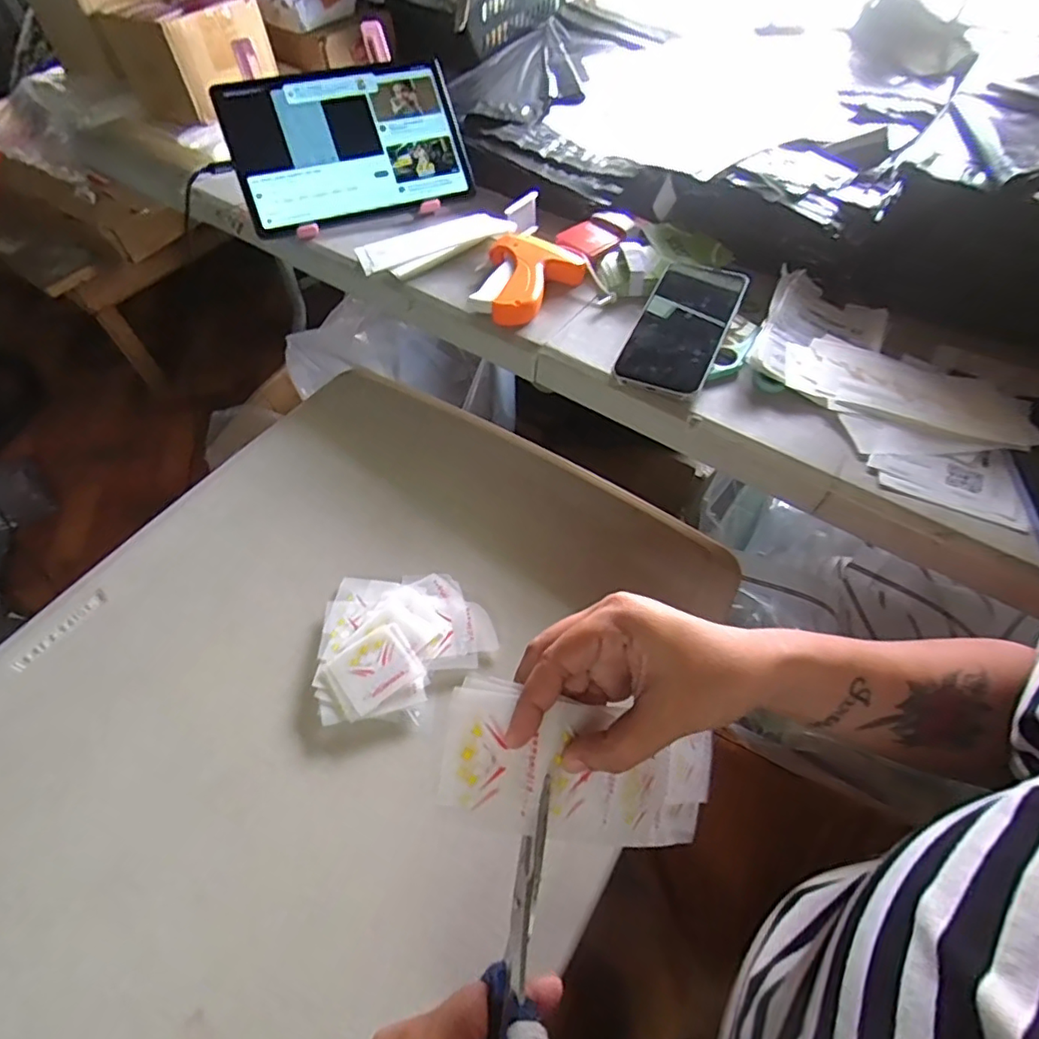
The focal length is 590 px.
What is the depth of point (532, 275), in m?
0.567
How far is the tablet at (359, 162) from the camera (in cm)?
65.2
